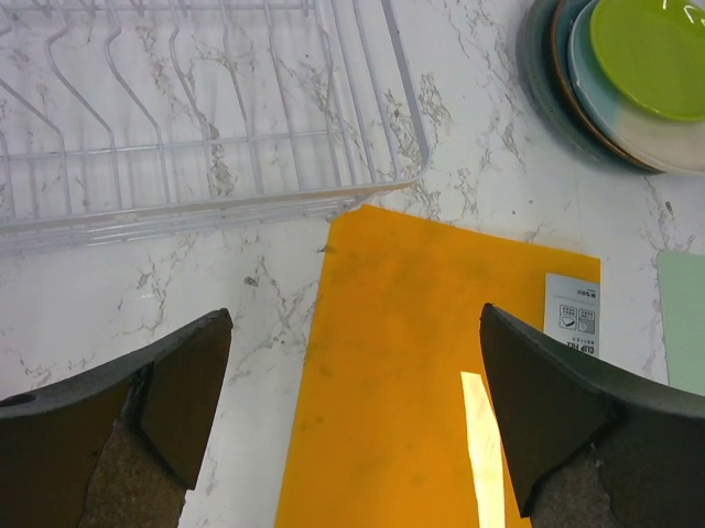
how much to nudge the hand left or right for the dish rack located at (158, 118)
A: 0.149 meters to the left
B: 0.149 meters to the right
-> A
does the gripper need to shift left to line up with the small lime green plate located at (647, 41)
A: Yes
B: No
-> B
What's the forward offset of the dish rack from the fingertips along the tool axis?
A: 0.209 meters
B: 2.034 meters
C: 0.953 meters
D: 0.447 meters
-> A
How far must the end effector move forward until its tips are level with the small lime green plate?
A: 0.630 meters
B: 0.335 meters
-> B
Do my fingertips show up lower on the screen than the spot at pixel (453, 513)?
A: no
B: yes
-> A
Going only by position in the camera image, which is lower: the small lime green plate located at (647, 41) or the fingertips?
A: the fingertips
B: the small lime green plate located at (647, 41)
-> A
